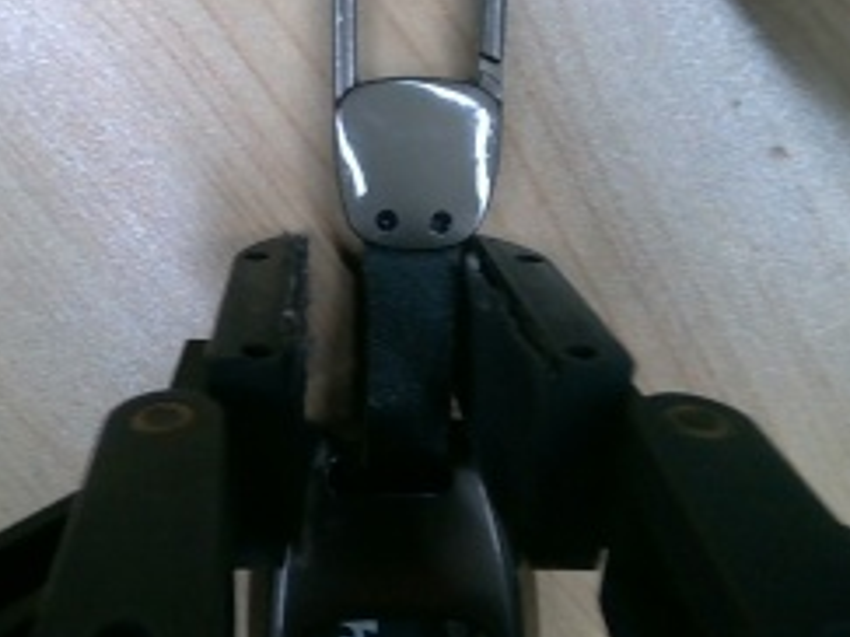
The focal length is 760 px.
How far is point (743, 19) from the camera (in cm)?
9.7
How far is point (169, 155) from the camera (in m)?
0.10
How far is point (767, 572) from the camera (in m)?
0.05
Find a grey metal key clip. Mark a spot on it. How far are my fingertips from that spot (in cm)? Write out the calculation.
Where the fingertips would meet: at (380, 317), depth: about 11.2 cm
Grey metal key clip: at (418, 124), depth: about 8.4 cm
Forward = object depth - fingertip depth = 8.4 - 11.2 = -2.8 cm
Right of the fingertips: about 0.2 cm
Down from the fingertips: about -2.3 cm
Distance = sqrt(forward^2 + right^2 + down^2) = sqrt((-2.8)^2 + 0.2^2 + (-2.3)^2) = 3.6 cm
